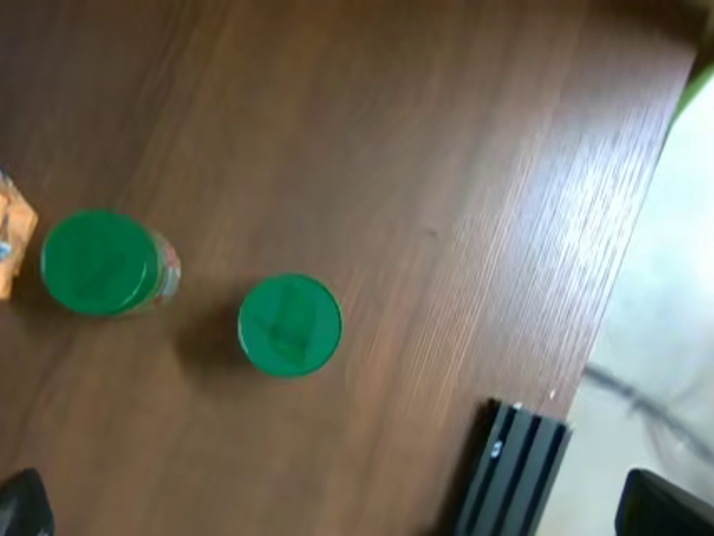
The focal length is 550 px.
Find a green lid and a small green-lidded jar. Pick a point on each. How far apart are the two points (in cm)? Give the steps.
Green lid: pixel (290, 312), depth ≈ 34.0 cm
Small green-lidded jar: pixel (108, 260), depth ≈ 33.7 cm
Difference across the image ≈ 11.8 cm
Depth difference = 34.0 - 33.7 = 0.3 cm
Straight-line distance = sqrt(difference across the image^2 + depth difference^2) = sqrt(11.8^2 + 0.3^2) = 11.8 cm
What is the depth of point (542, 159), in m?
0.431
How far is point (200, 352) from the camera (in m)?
0.420
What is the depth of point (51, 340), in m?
0.417
